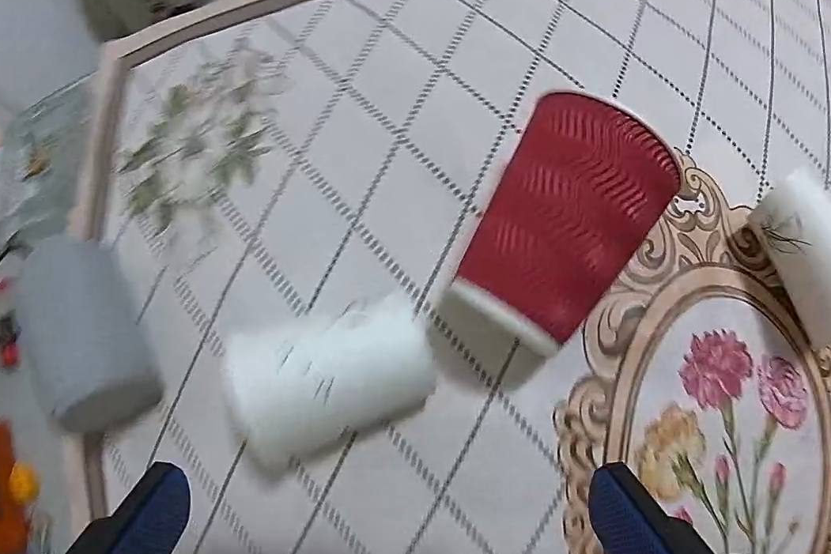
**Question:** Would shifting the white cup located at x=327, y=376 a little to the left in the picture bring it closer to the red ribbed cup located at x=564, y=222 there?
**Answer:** No

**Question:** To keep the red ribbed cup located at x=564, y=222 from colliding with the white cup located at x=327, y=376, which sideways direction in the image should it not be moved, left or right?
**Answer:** Left

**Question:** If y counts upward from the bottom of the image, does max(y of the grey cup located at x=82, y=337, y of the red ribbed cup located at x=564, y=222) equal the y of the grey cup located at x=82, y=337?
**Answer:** No

